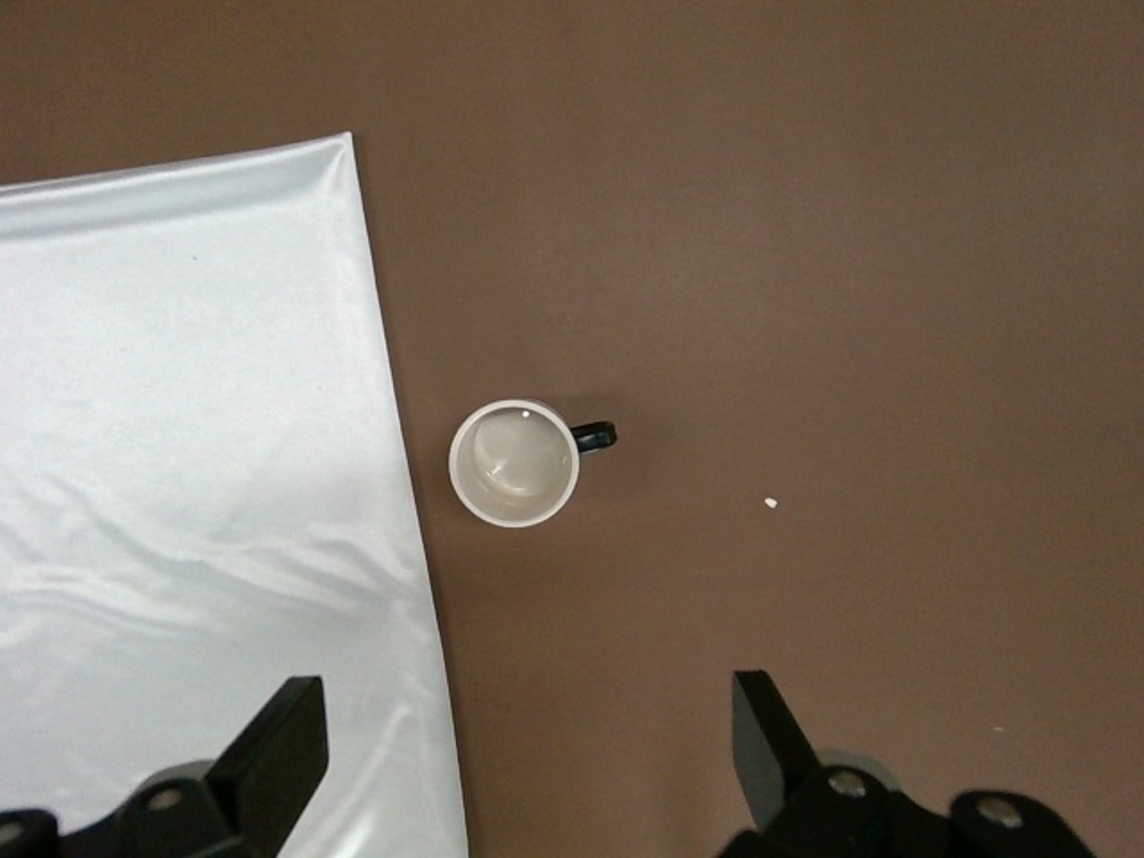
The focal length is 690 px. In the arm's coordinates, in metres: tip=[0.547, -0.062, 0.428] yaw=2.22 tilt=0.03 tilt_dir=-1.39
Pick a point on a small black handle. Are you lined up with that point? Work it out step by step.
Small black handle: at (594, 437)
Spot straight below the gripper: (571, 464)
Gap right in the image ≈ 0.018 m
Gap up in the image ≈ 0.018 m
Image right, in the arm's axes = (cos(yaw), sin(yaw)) = (cos(2.22), sin(2.22)) = (-0.605, 0.797)
Image up, in the arm's axes = (-sin(yaw), cos(yaw)) = (-0.797, -0.605)
Move = gap right · image right + gap up · image up = 0.018 · (-0.605, 0.797) + 0.018 · (-0.797, -0.605) = (-0.025, 0.003) m
New position = tip + move = (0.547, -0.062) + (-0.025, 0.003) = (0.522, -0.059) m
Length of the move = √((-0.025)² + 0.003²) = 0.025 m
Lined up (within 0.02 m)? 0.025 ≥ 0.02, so no
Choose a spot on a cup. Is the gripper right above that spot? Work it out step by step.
Cup: at (513, 454)
Spot straight below the gripper: (571, 464)
Gap right in the image ≈ -0.052 m
Gap up in the image ≈ -0.004 m
Image right, in the arm's axes = (cos(yaw), sin(yaw)) = (cos(2.22), sin(2.22)) = (-0.605, 0.797)
Image up, in the arm's axes = (-sin(yaw), cos(yaw)) = (-0.797, -0.605)
Move = gap right · image right + gap up · image up = -0.052 · (-0.605, 0.797) + (-0.004) · (-0.797, -0.605) = (0.035, -0.039) m
New position = tip + move = (0.547, -0.062) + (0.035, -0.039) = (0.582, -0.101) m
Length of the move = √(0.035² + (-0.039)²) = 0.052 m
Lined up (within 0.02 m)? 0.052 ≥ 0.02, so no
